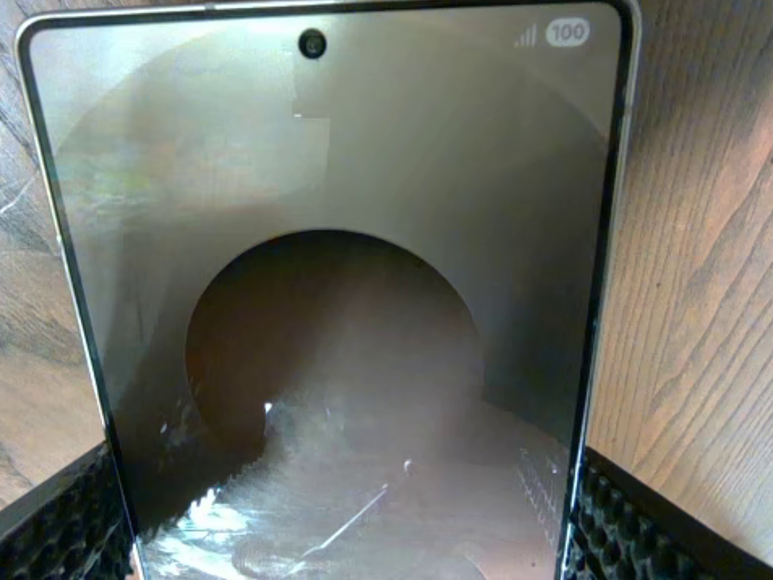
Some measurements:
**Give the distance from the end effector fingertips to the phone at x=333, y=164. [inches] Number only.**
2

